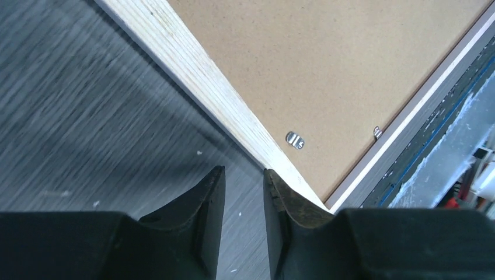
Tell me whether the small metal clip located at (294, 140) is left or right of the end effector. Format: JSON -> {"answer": "right"}
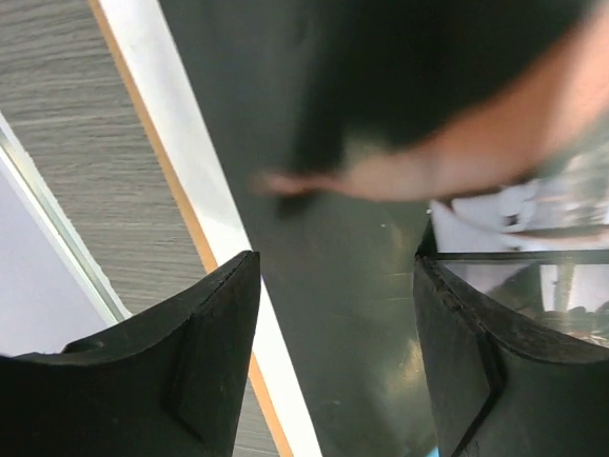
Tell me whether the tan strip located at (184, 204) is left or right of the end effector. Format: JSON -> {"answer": "left"}
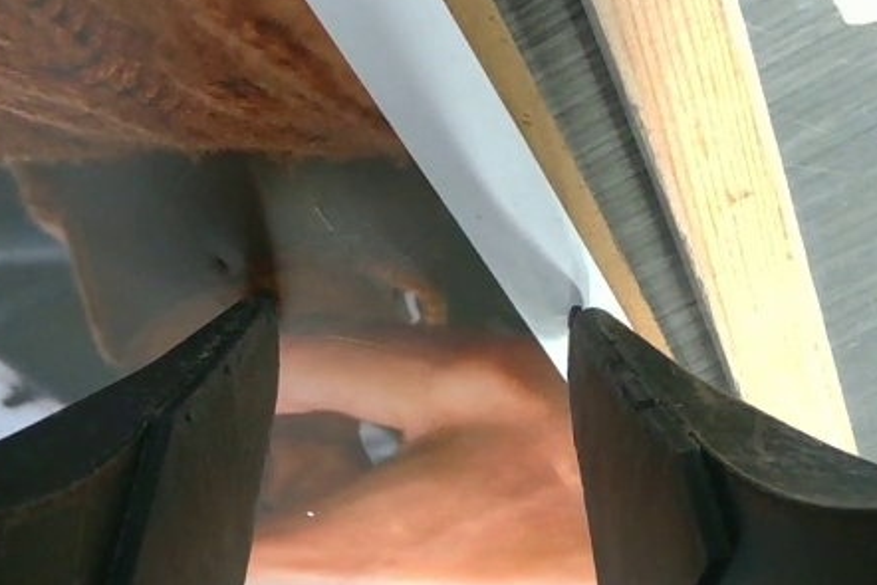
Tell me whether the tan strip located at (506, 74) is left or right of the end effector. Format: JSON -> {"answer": "right"}
